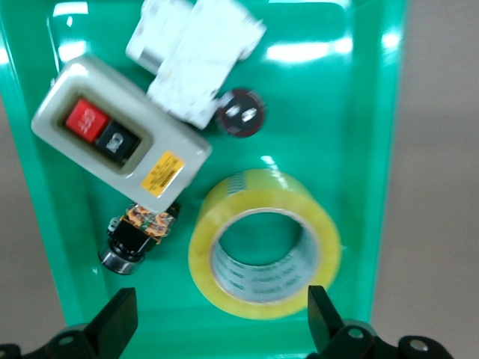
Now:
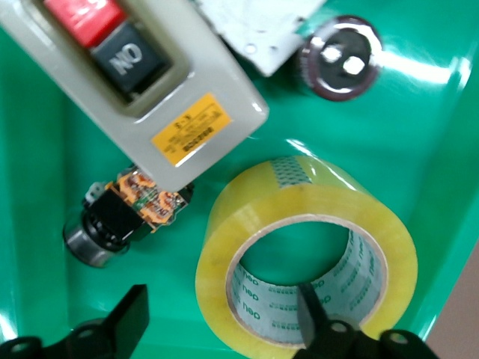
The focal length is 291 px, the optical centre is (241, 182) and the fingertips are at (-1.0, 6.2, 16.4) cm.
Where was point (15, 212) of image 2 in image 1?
[66, 248]
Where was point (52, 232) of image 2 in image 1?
[91, 256]
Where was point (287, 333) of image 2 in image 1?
[265, 295]
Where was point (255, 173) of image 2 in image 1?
[217, 188]
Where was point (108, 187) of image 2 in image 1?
[121, 219]
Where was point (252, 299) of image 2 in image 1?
[238, 277]
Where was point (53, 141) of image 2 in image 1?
[80, 198]
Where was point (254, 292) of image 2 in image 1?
[239, 273]
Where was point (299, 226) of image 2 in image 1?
[254, 219]
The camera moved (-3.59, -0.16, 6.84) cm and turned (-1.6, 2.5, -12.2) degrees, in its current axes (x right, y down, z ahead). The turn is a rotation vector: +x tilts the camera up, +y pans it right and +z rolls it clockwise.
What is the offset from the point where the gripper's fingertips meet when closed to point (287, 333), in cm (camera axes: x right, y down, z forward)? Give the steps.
Match in image 1: (265, 295)
Lens distortion: small
With the camera's turn undone = (265, 295) rotated by (1.6, -2.5, 12.2) degrees = (229, 287)
Disparity in x = 229 - 287 = -58 px
Pixels from centre = 229 - 241 = -12 px
Depth = (focal length * move right - pixels from centre * move ahead) / disparity = (291 * (-3.59) - (-12) * 6.84) / (-58) = (-1044.69 - (-82.08)) / (-58) = -962.61 / (-58) = 16.6 cm
Right of the camera = (x - centre x) * depth / focal length = (287 - 241) * 16.6 / 291 = 2.6 cm
Down from the camera = (y - centre y) * depth / focal length = (333 - 182) * 16.6 / 291 = 8.6 cm
Offset = (right, down, depth) - fingertips = (2.6, 8.6, 16.6) - (-1.0, 6.2, 16.4) = (3.6, 2.4, 0.2) cm
Would closing now pinch that exact spot? no
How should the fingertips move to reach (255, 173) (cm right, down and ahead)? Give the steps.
Match in image 1: (217, 188)
Lens distortion: small
With the camera's turn undone = (217, 188) rotated by (1.6, -2.5, 12.2) degrees = (204, 173)
Disparity in x = 204 - 255 = -51 px
Pixels from centre = 204 - 241 = -37 px
Depth = (focal length * move right - pixels from centre * move ahead) / disparity = (291 * (-3.59) - (-37) * 6.84) / (-51) = (-1044.69 - (-253.08)) / (-51) = -791.61 / (-51) = 15.5 cm
Right of the camera = (x - centre x) * depth / focal length = (255 - 241) * 15.5 / 291 = 0.7 cm
Down from the camera = (y - centre y) * depth / focal length = (173 - 182) * 15.5 / 291 = -0.5 cm
Offset = (right, down, depth) - fingertips = (0.7, -0.5, 15.5) - (-1.0, 6.2, 16.4) = (1.7, -6.7, -0.9) cm
Would closing now pinch that exact spot? no
